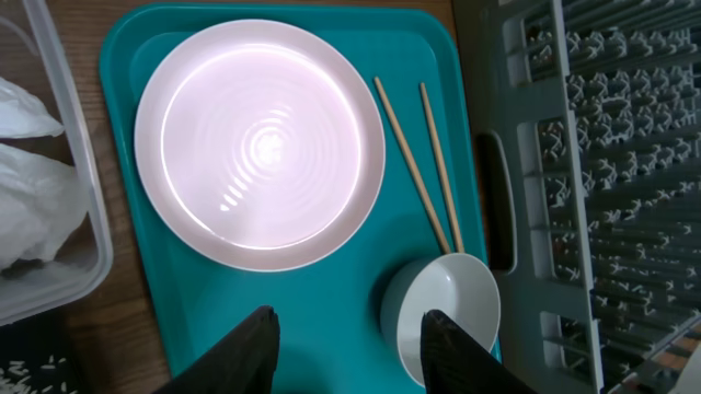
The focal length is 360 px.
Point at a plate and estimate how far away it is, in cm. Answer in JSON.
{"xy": [259, 135], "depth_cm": 27.6}
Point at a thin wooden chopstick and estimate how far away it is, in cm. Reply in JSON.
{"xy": [378, 83], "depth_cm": 32.8}
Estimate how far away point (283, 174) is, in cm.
28.5
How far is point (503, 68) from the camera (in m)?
0.341
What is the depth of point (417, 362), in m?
0.327
